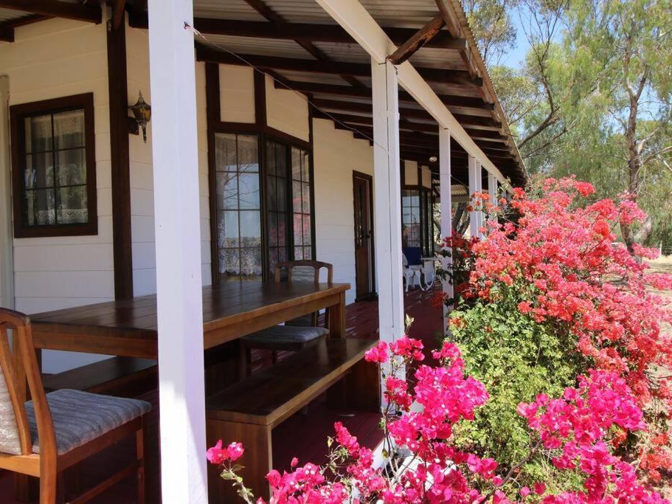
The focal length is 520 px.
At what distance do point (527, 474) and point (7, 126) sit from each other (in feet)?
14.5

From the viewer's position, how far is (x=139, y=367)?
9.03 ft

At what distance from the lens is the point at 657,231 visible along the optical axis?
1264 centimetres

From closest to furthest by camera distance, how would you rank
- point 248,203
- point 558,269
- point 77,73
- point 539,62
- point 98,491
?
point 98,491
point 558,269
point 77,73
point 248,203
point 539,62

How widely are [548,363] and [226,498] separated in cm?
206

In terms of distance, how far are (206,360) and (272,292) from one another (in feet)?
2.02

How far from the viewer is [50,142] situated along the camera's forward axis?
397cm

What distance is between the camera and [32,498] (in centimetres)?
215

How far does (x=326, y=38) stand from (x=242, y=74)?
1803 millimetres

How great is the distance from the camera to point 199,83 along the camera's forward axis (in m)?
4.54

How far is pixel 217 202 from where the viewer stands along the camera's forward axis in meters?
4.68

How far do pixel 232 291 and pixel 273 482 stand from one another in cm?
210

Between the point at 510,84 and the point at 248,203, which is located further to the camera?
the point at 510,84

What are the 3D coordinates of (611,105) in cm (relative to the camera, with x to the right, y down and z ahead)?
(647, -344, 1230)

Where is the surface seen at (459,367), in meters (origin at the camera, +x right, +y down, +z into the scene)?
(0.36, 0.34, 1.52)

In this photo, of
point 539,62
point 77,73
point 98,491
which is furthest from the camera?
point 539,62

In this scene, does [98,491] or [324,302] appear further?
[324,302]

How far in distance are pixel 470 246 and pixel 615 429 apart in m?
1.80

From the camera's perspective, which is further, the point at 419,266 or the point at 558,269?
the point at 419,266

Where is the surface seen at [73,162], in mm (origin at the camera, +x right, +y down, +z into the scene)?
(-2005, -681, 3879)

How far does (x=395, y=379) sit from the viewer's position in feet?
5.27

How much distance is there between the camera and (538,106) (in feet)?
51.8

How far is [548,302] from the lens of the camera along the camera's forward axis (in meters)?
3.10
